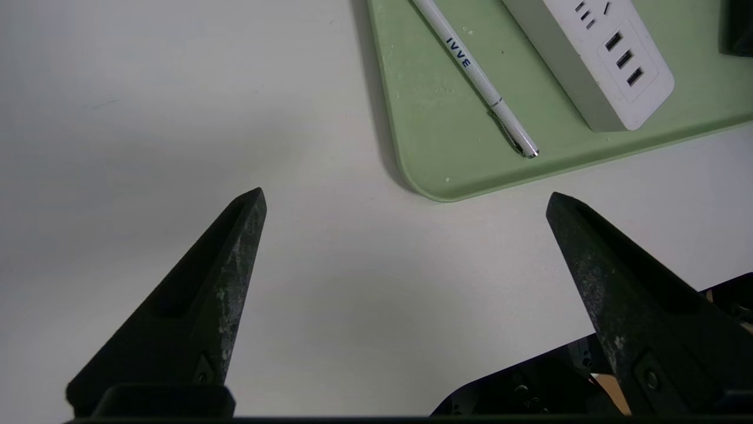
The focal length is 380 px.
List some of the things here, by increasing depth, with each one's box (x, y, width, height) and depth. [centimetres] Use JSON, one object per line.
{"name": "black plastic object", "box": [66, 188, 200, 230], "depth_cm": 6.9}
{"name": "black plastic object", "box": [547, 193, 206, 222], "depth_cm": 7.2}
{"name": "white power strip", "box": [503, 0, 171, 132], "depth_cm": 23.5}
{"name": "green tray", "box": [370, 0, 383, 201], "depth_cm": 24.9}
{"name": "white pen", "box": [414, 0, 125, 158], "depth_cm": 25.4}

